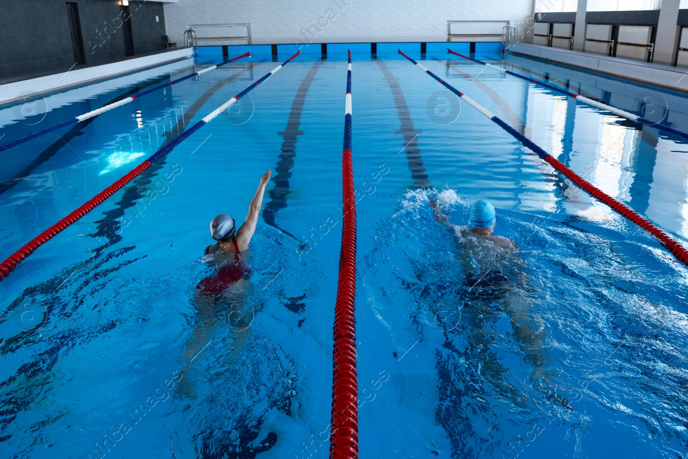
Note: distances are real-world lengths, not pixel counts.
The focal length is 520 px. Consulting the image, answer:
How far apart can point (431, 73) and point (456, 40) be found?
7.81 m

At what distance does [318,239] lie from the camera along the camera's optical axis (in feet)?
12.3

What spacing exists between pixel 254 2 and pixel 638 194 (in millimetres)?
17547

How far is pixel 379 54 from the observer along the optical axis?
1780 centimetres

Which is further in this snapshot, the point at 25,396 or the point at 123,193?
the point at 123,193

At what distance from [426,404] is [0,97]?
9.80m

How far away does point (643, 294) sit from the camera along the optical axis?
114 inches

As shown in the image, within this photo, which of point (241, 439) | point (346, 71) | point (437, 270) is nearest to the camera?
point (241, 439)

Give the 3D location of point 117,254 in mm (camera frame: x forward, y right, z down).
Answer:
(3514, -1538, 165)

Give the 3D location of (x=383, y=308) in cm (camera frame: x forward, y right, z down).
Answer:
(293, 22, 44)

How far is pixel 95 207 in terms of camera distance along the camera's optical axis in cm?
409

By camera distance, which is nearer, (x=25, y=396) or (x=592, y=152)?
(x=25, y=396)

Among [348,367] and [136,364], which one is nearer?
[348,367]

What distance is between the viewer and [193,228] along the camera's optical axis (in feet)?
13.1

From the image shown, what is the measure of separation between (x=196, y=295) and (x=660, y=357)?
90.2 inches

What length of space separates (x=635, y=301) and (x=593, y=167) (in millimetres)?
2547

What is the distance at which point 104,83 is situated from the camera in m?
11.4

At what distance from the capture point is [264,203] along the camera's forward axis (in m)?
4.37

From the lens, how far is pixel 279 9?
1889 centimetres

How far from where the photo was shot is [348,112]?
589cm

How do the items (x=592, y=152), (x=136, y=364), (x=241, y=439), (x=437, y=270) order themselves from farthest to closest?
(x=592, y=152), (x=437, y=270), (x=136, y=364), (x=241, y=439)

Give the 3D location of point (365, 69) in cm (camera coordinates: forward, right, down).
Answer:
(1336, 55, -417)

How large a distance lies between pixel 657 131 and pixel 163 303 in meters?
6.25
